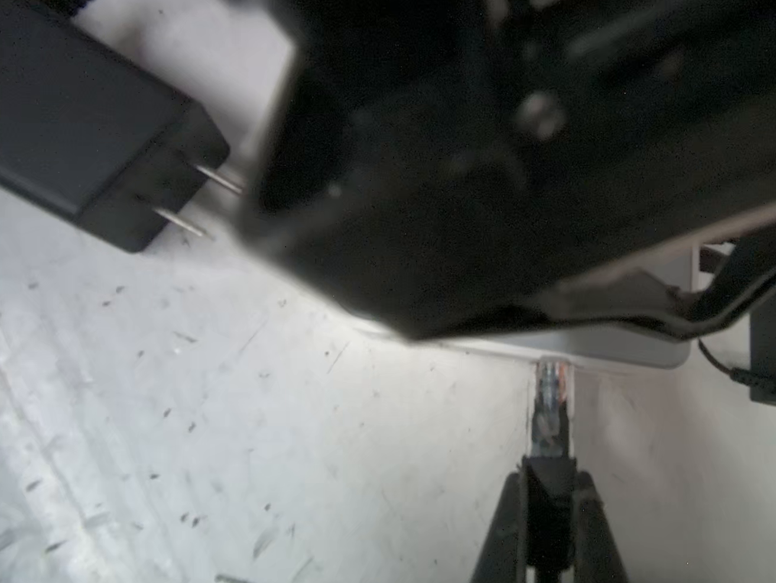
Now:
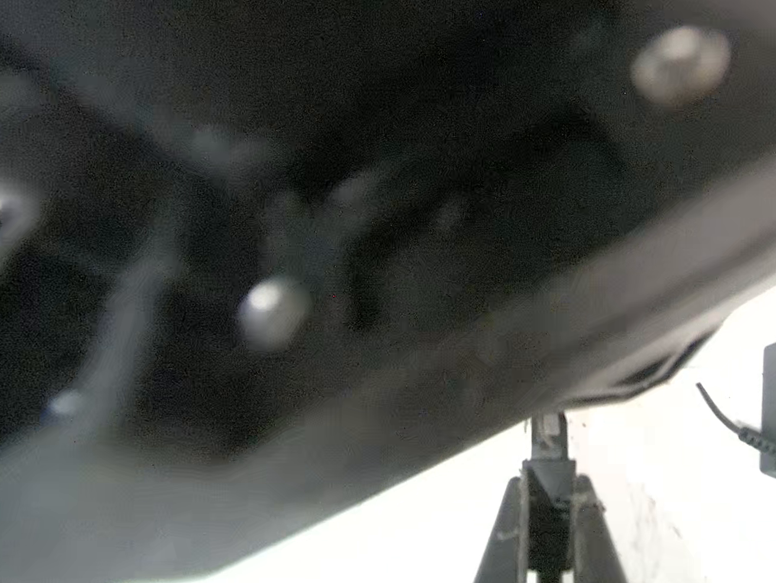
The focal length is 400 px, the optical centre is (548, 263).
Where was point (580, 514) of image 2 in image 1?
on the gripper
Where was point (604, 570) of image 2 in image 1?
on the gripper
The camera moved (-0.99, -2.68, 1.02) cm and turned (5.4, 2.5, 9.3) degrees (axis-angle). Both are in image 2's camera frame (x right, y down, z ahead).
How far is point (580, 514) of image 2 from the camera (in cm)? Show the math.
In image 1: it moves with the camera, so can't triangulate
Depth ≈ 7.7 cm
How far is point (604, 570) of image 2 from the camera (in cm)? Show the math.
In image 1: it moves with the camera, so can't triangulate
Depth ≈ 6.6 cm
